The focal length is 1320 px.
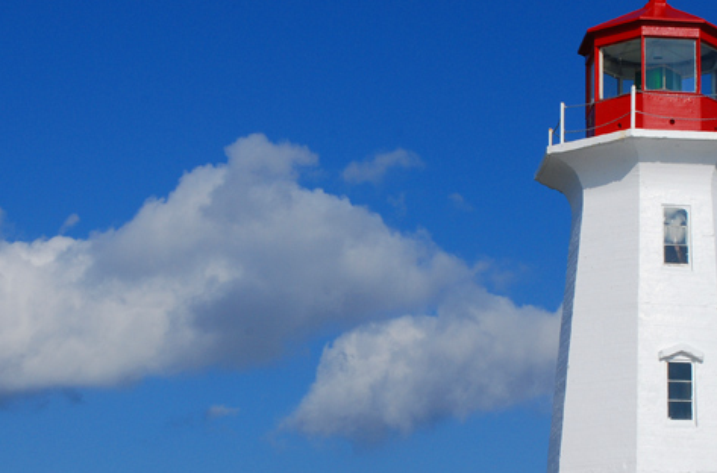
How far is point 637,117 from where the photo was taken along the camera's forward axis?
25896 mm

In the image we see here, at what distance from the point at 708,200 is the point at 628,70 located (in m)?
3.66

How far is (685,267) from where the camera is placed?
82.3 ft

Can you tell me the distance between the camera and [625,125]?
26037 millimetres

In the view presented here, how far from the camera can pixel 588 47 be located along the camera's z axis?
27.4m

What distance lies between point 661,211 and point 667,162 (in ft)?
3.16

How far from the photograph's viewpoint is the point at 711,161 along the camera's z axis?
25368mm

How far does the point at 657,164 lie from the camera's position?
25509mm

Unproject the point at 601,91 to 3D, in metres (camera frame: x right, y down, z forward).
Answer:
(4.93, -2.94, 26.84)

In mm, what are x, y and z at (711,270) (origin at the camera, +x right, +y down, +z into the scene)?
(6765, 649, 25042)

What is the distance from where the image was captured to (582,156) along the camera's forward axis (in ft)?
85.1

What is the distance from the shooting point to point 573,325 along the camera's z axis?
25571 millimetres

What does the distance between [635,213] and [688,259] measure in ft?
4.45

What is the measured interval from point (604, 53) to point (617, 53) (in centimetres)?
28

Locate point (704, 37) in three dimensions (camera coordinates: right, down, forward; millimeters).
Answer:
(6968, -4017, 26592)

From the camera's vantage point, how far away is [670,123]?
25728 mm
